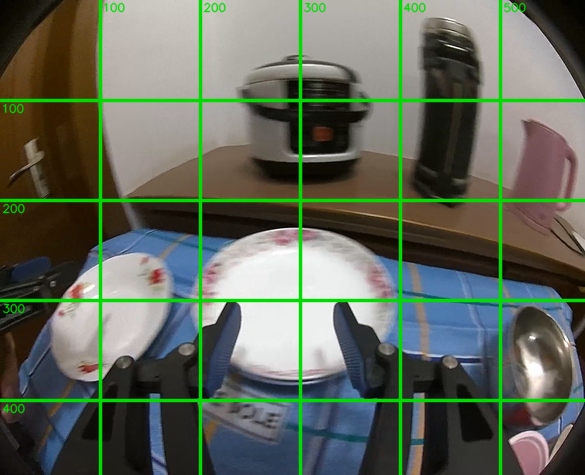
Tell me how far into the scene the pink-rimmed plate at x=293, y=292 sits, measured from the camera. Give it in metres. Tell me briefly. Roughly 0.227 m from the viewpoint.
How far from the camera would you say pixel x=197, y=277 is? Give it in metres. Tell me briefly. 0.247 m or so.
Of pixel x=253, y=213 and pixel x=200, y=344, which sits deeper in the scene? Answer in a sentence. I think pixel x=253, y=213.
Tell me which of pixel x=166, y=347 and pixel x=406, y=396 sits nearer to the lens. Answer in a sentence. Pixel x=406, y=396 is nearer.
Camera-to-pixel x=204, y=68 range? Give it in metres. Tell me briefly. 0.470 m or so.
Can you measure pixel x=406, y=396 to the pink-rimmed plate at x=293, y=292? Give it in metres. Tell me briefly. Around 0.179 m, point to point.
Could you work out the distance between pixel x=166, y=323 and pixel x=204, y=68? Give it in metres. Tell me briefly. About 0.688 m, straight-line.
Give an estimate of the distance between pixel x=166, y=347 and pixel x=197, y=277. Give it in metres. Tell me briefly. Looks like 0.095 m.
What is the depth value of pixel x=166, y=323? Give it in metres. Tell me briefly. About 0.196 m from the camera.
